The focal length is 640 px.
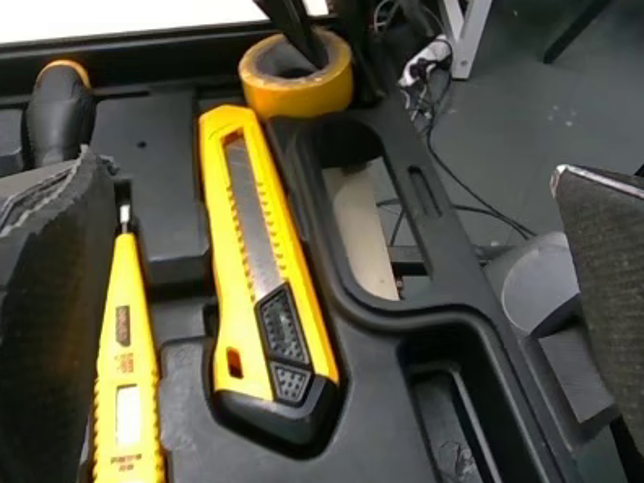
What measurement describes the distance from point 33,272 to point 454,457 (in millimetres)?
155

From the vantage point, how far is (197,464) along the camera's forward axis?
172 mm

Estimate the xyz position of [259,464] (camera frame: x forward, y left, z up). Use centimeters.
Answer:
(17.4, 1.7, -6.0)

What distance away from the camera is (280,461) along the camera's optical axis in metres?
0.175

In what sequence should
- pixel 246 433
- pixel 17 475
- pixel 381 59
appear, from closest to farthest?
1. pixel 17 475
2. pixel 246 433
3. pixel 381 59

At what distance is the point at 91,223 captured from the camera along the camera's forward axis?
0.083 metres

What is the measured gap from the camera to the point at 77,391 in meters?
0.075

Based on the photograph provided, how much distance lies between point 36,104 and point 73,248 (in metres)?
0.179

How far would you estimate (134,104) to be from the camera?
253 millimetres

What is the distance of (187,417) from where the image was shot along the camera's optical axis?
182 mm

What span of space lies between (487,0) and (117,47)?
119.6cm

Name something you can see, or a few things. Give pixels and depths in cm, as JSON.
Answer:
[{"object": "tape roll", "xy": [296, 75], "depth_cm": 26.7}]

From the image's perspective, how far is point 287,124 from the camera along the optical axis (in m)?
0.248

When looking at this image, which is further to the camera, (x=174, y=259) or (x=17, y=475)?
(x=174, y=259)

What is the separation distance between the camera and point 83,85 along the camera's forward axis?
0.807 feet

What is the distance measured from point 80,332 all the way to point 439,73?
142.5 cm

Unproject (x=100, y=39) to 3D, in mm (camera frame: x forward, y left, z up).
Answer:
(262, 93, 84)
